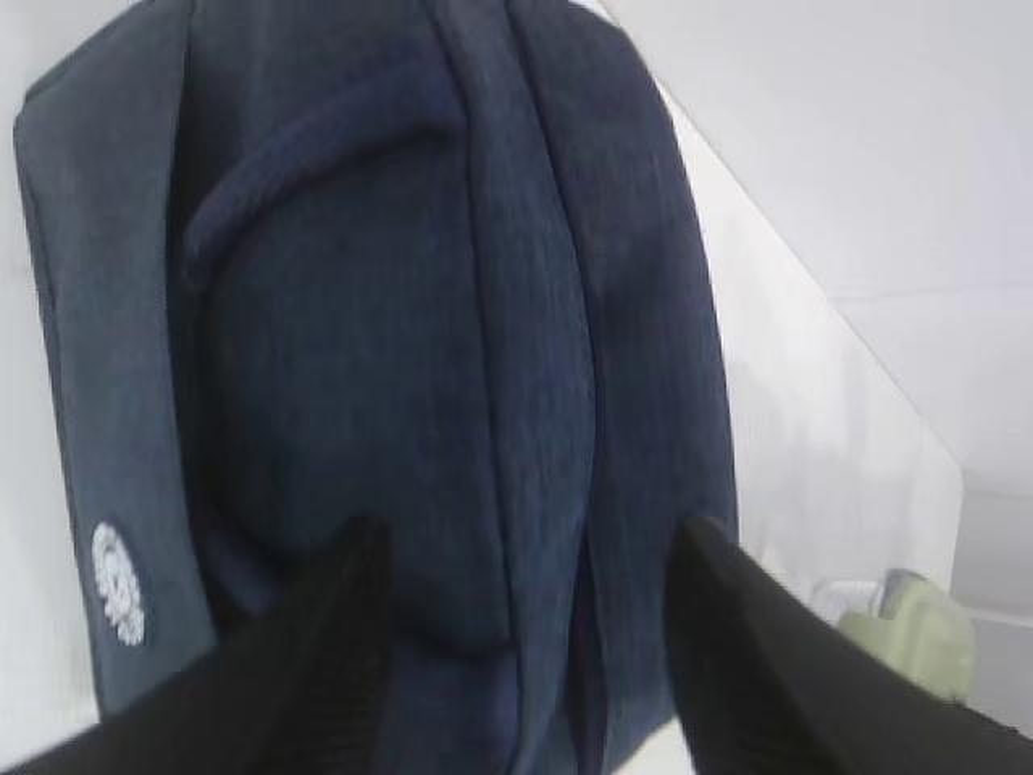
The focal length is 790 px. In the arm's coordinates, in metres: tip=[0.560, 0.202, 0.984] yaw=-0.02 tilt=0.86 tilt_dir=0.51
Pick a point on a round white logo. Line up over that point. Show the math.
Round white logo: at (113, 565)
Going straight down, the gripper lands at: (294, 514)
Gap right in the image ≈ -0.009 m
Gap up in the image ≈ -0.022 m
Image right, in the arm's axes = (cos(yaw), sin(yaw)) = (cos(-0.02), sin(-0.02)) = (1.000, -0.020)
Image up, in the arm's axes = (-sin(yaw), cos(yaw)) = (0.020, 1.000)
Move = gap right × image right + gap up × image up = -0.009 × (1.000, -0.020) + (-0.022) × (0.020, 1.000) = (-0.009, -0.022) m
New position = tip + move = (0.560, 0.202) + (-0.009, -0.022) = (0.551, 0.180) m
Length of the move = √((-0.009)² + (-0.022)²) = 0.024 m
Lined up before the move (within 0.02 m)? 0.024 ≥ 0.02, so no
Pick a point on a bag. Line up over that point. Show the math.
Bag: at (367, 254)
Going straight down, the gripper lands at: (294, 514)
Gap right in the image ≈ 0.001 m
Gap up in the image ≈ 0.053 m
Image right, in the arm's axes = (cos(yaw), sin(yaw)) = (cos(-0.02), sin(-0.02)) = (1.000, -0.020)
Image up, in the arm's axes = (-sin(yaw), cos(yaw)) = (0.020, 1.000)
Move = gap right × image right + gap up × image up = 0.001 × (1.000, -0.020) + 0.053 × (0.020, 1.000) = (0.002, 0.053) m
New position = tip + move = (0.560, 0.202) + (0.002, 0.053) = (0.562, 0.255) m
Length of the move = √(0.002² + 0.053²) = 0.053 m
Lined up before the move (within 0.02 m)? 0.053 ≥ 0.02, so no
